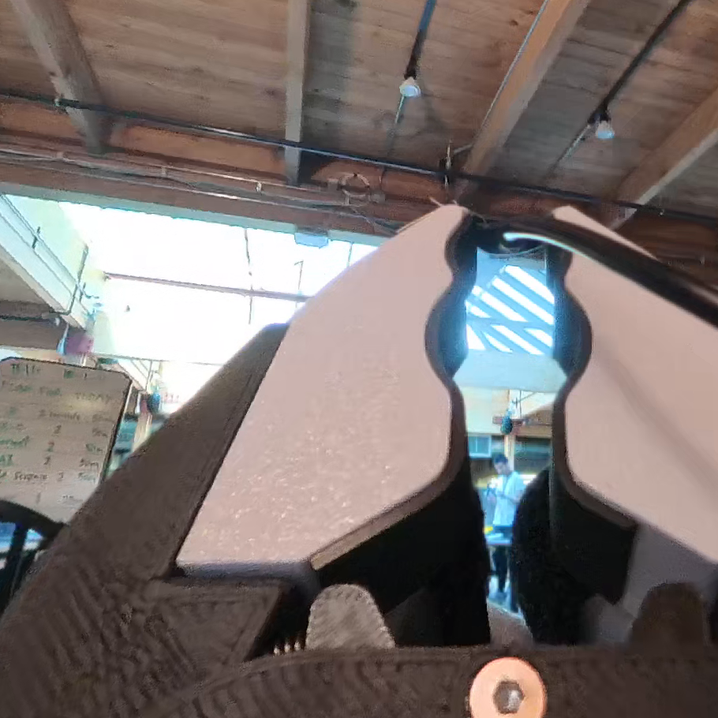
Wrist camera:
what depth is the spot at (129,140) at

4.74 metres

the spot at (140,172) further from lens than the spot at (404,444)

Yes

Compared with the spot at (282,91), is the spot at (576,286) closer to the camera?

Yes

